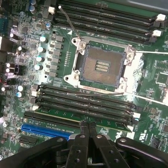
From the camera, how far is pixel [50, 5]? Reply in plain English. Roughly 18.8 cm from the viewpoint.
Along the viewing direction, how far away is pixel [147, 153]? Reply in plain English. It's 8.5 cm away.
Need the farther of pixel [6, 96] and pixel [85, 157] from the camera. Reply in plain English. Pixel [6, 96], it's more distant.
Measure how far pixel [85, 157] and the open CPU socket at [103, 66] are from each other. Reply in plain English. Just about 14.8 cm.
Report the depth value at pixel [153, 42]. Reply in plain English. 18.5 cm, roughly.
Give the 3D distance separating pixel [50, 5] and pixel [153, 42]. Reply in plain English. It comes to 14.8 cm.
